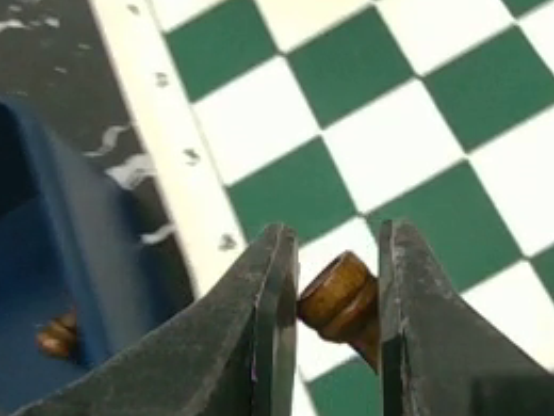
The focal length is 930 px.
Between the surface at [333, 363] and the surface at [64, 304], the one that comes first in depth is the surface at [333, 363].
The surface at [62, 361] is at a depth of 30.7 centimeters.
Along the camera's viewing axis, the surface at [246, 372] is 9.0 centimeters out.
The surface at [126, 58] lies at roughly 35.2 centimeters from the camera.
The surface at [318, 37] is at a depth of 32.2 centimeters.
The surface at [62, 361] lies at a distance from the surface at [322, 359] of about 8.7 centimeters.
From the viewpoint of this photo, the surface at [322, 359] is 27.5 centimeters away.
